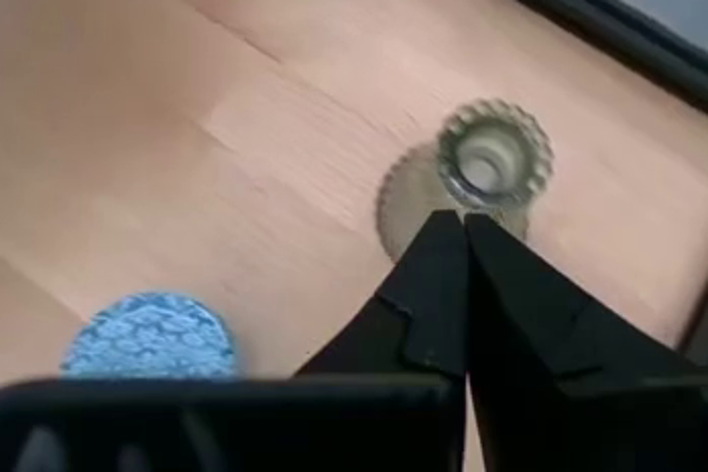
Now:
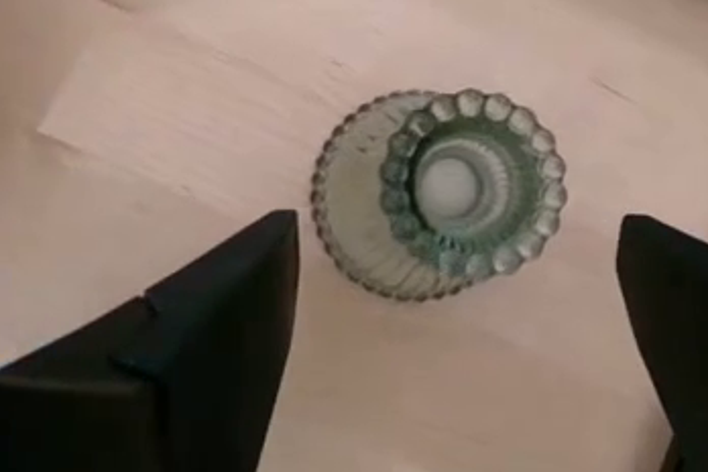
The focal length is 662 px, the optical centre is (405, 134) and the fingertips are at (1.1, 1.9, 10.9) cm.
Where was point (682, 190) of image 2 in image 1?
[655, 249]
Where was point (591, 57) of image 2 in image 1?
[595, 141]
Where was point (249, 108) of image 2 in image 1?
[343, 135]
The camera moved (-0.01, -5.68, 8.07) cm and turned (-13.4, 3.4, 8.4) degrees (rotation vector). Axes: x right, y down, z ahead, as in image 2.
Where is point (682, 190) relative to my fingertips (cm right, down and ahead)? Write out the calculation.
Match in image 1: (655, 249)
Lens distortion: small
Corrected for the turn = (655, 249) rotated by (13.4, -3.4, -8.4) degrees = (612, 59)
Shift in y = 59 - 190 = -131 px
Pixels from centre = 59 - 134 = -75 px
Depth = (focal length * move down - pixels from centre * move ahead) / shift = (662 * (-5.68) - (-75) * 8.07) / (-131) = (-3760.16 - (-605.25)) / (-131) = -3154.91 / (-131) = 24.1 cm
Right of the camera = (x - centre x) * depth / focal length = (682 - 405) * 24.1 / 662 = 10.1 cm
Down from the camera = (y - centre y) * depth / focal length = (190 - 134) * 24.1 / 662 = 2.0 cm
From the fingertips = (right, down, depth) - fingertips = (10.1, 2.0, 24.1) - (1.1, 1.9, 10.9) = (9.0, 0.1, 13.2) cm
If I closed now, would that point be between the fingertips? no
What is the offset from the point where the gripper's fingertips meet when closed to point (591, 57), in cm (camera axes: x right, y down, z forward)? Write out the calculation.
Match in image 1: (595, 141)
Lens distortion: small
Corrected for the turn = (595, 141) rotated by (13.4, -3.4, -8.4) degrees = (546, -41)
Shift in y = -41 - 57 = -98 px
Pixels from centre = -41 - 134 = -175 px
Depth = (focal length * move down - pixels from centre * move ahead) / shift = (662 * (-5.68) - (-175) * 8.07) / (-98) = (-3760.16 - (-1412.25)) / (-98) = -2347.91 / (-98) = 24.0 cm
Right of the camera = (x - centre x) * depth / focal length = (591 - 405) * 24.0 / 662 = 6.7 cm
Down from the camera = (y - centre y) * depth / focal length = (57 - 134) * 24.0 / 662 = -2.8 cm
From the fingertips = (right, down, depth) - fingertips = (6.7, -2.8, 24.0) - (1.1, 1.9, 10.9) = (5.6, -4.7, 13.1) cm
If I closed now, would that point be between the fingertips? no
